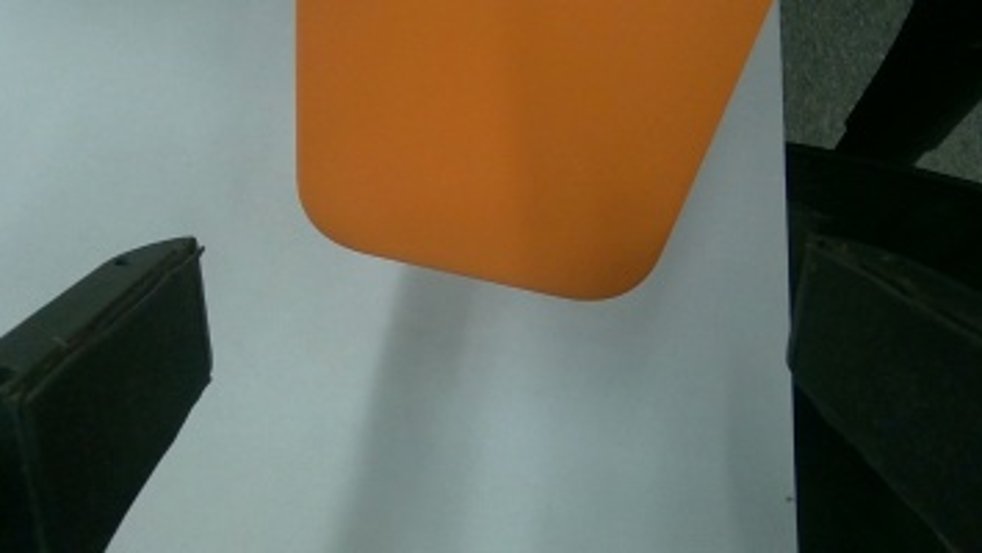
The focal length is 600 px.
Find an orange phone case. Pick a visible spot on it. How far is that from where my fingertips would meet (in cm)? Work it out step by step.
Where the fingertips would meet: at (486, 261), depth ≈ 11.4 cm
Orange phone case: at (529, 23), depth ≈ 9.4 cm
Forward = object depth − fingertip depth = 9.4 − 11.4 = -2.0 cm
Right of the fingertips ≈ 0.5 cm
Down from the fingertips ≈ -3.9 cm
Total distance = √(forward² + right² + down²) = √((-2.0)² + 0.5² + (-3.9)²) = 4.4 cm
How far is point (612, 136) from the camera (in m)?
0.10
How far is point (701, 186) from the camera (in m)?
0.20
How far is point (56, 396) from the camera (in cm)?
5.7
